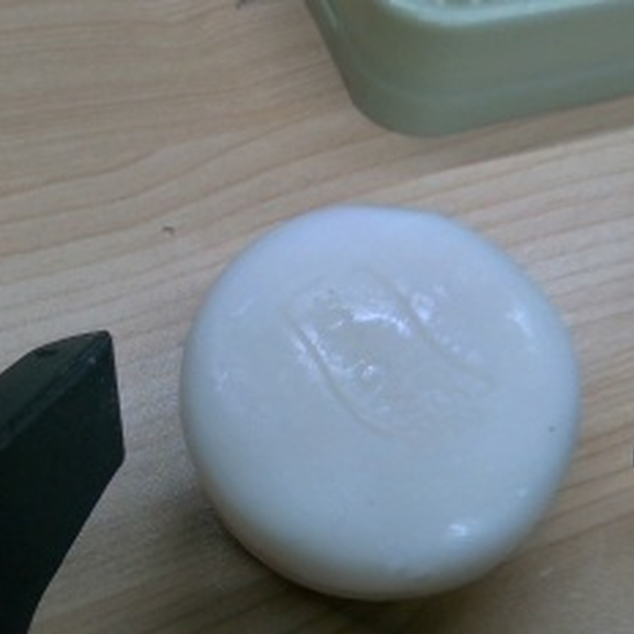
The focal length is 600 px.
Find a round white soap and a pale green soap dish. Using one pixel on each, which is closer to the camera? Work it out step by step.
Round white soap: pixel (378, 403), depth ≈ 8.9 cm
Pale green soap dish: pixel (455, 64), depth ≈ 14.3 cm
Depths: 8.9 < 14.3
Closer: round white soap
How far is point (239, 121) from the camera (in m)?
0.160
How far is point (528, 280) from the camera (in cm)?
10.2
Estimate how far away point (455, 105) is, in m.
0.153
